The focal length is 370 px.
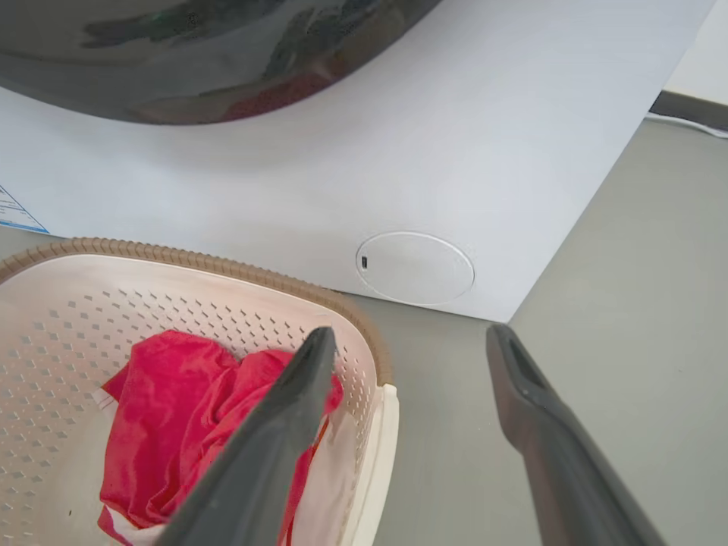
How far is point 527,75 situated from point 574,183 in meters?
0.09

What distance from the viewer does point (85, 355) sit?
1.135 ft

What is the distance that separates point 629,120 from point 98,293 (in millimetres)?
413

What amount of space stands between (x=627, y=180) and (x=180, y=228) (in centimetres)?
67.3

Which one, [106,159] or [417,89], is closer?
[417,89]

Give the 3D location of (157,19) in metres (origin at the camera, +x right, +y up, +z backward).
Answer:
(-0.106, 0.131, -0.209)

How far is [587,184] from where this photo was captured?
26.5cm

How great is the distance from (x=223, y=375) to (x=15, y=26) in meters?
0.26

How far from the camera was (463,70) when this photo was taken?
0.22 metres

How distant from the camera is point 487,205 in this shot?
302 millimetres

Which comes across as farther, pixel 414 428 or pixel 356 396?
pixel 414 428

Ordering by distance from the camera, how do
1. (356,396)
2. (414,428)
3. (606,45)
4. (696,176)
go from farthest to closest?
(696,176) > (414,428) > (356,396) > (606,45)

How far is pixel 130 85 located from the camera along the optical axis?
0.782ft

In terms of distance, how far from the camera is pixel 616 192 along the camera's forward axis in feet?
1.89

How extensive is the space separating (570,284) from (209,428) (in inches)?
17.57

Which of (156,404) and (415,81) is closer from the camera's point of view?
(415,81)

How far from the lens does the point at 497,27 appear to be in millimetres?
201

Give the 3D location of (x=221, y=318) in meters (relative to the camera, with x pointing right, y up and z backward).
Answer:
(-0.122, -0.040, -0.331)

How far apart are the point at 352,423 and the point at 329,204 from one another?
0.621 feet

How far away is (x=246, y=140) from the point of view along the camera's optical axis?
0.996 feet

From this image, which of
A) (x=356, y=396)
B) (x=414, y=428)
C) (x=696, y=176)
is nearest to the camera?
(x=356, y=396)

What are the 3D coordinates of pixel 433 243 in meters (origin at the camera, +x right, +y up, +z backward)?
(0.066, 0.029, -0.352)

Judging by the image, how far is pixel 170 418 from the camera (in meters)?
0.33
